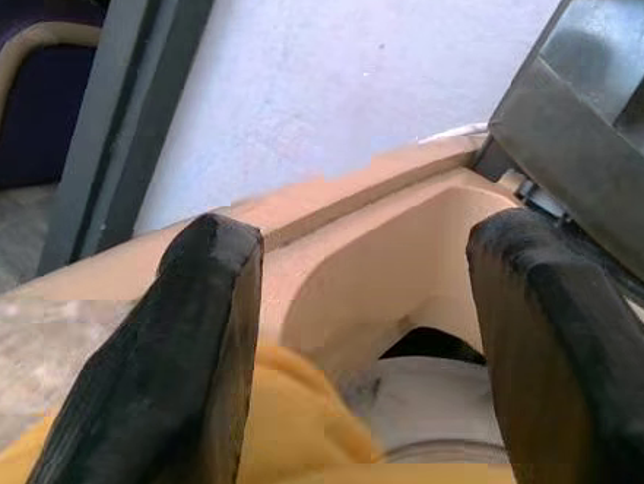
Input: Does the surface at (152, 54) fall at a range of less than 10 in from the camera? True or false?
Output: False
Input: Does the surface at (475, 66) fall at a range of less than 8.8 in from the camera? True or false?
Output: False
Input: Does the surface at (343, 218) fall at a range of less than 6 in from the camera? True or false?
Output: False
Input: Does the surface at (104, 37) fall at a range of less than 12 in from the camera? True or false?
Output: False
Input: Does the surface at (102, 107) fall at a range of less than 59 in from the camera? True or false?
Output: True
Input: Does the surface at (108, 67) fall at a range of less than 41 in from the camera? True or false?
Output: True
